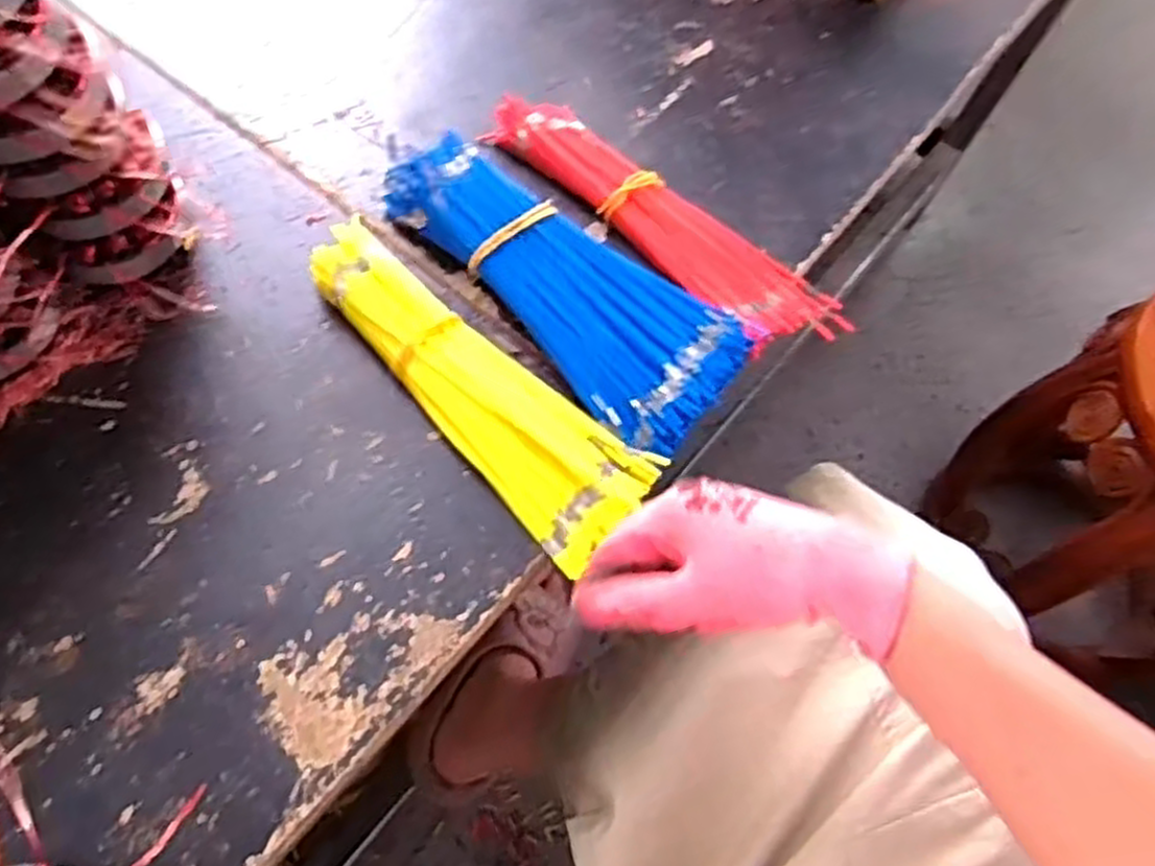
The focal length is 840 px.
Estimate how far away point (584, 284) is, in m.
0.482
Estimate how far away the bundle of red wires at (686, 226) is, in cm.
54.1
